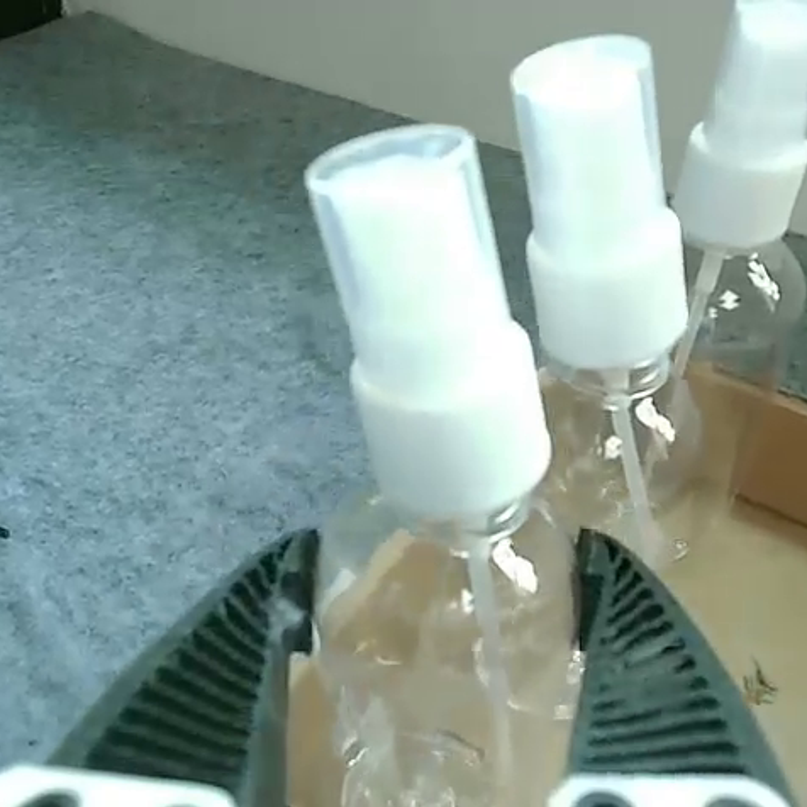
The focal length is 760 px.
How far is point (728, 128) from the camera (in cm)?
14.0
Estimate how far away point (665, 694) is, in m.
0.085
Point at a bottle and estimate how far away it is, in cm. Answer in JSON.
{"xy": [604, 246], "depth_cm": 10.5}
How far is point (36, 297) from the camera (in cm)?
31.4
